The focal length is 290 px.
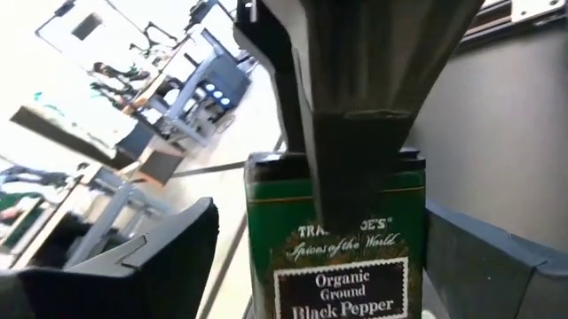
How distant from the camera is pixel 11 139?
296.1 centimetres

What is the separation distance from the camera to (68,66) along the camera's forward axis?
10.665ft

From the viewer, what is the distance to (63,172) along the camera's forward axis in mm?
3027

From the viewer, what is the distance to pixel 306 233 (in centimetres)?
8.3

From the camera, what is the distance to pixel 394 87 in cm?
6.5

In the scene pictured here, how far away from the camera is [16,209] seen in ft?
8.516

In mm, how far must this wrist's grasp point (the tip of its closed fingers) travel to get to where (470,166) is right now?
304

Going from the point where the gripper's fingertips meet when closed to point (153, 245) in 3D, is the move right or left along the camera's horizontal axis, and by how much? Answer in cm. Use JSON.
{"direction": "left", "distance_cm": 4.2}

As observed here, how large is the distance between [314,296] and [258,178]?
0.039 metres

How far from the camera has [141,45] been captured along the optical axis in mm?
3555

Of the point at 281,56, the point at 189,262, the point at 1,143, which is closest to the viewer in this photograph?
the point at 189,262

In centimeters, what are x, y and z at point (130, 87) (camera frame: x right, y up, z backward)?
(-193.3, 93.5, -354.0)

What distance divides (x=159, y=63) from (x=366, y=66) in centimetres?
410.6

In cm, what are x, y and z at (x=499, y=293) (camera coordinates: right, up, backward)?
(4.9, -3.0, -6.6)

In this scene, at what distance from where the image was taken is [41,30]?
309.6cm

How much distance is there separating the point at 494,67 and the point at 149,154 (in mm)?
4010

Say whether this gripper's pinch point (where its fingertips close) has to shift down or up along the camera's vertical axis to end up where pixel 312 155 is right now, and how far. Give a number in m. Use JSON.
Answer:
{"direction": "up", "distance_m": 0.021}

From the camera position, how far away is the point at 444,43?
0.063 meters

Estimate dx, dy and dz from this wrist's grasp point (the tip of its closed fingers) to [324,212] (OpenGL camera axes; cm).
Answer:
(0.0, 0.6, 3.2)

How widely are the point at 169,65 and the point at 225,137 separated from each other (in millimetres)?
1176

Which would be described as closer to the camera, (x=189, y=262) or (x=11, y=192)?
(x=189, y=262)

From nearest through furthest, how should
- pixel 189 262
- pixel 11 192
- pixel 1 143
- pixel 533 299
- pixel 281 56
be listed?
pixel 533 299
pixel 189 262
pixel 281 56
pixel 11 192
pixel 1 143

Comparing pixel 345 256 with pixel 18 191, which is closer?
pixel 345 256

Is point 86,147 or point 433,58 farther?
point 86,147

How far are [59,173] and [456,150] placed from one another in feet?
11.960

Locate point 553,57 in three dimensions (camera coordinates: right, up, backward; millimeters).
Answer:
(324, 128, -346)

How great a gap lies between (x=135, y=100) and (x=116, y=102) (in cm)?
29.9
